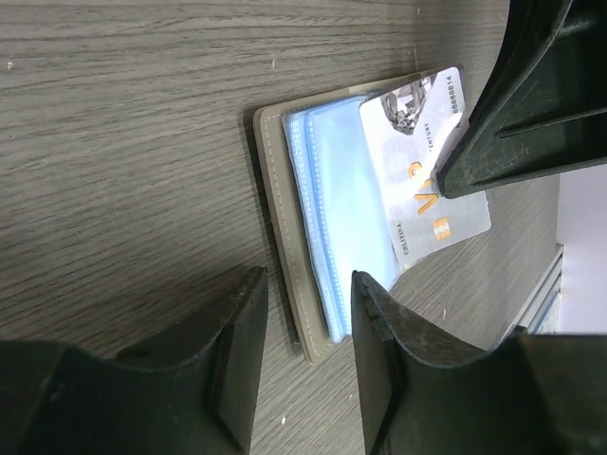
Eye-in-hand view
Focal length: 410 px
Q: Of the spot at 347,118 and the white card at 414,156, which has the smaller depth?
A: The spot at 347,118.
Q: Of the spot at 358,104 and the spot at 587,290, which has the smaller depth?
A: The spot at 358,104.
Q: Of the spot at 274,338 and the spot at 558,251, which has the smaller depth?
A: The spot at 274,338.
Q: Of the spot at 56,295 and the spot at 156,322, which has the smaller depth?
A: The spot at 56,295.
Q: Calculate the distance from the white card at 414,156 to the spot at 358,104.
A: About 4.6 cm.
